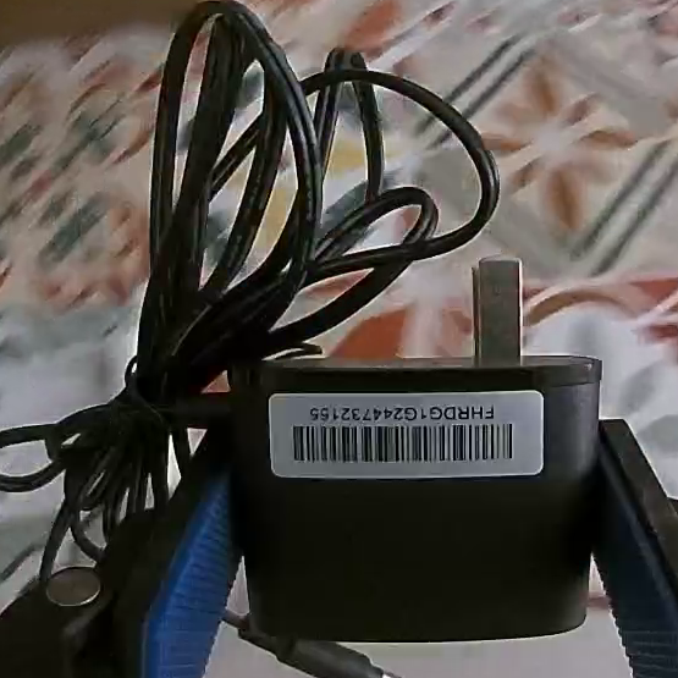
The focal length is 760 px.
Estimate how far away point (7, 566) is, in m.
0.19
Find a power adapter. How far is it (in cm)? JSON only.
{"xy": [406, 502], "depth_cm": 9.9}
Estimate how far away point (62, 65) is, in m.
0.28
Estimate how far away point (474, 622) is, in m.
0.10
